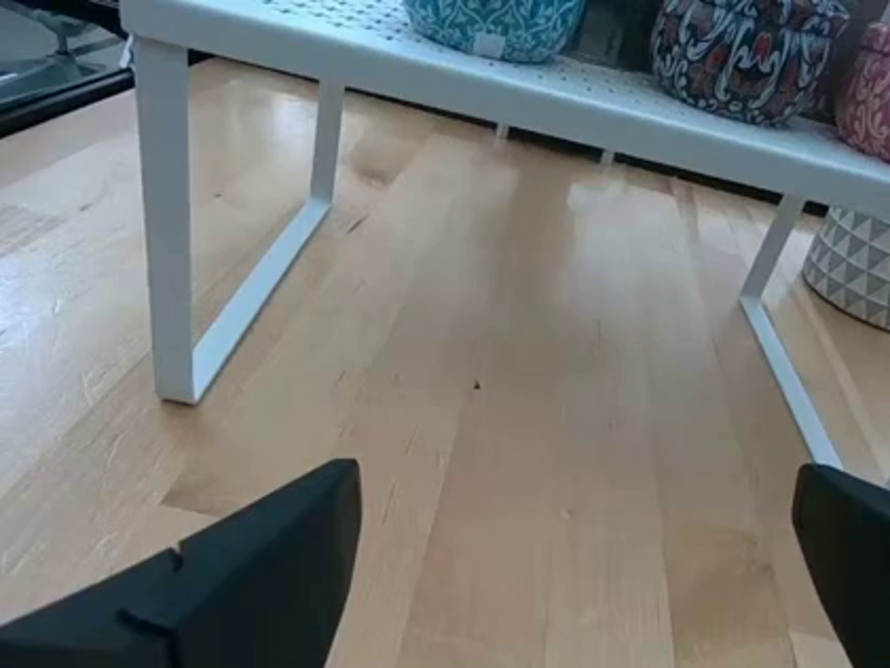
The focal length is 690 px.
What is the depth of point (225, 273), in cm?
36.7
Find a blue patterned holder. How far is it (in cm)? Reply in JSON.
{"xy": [493, 39], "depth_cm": 21.1}
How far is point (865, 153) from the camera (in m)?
0.23
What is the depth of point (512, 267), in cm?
44.9
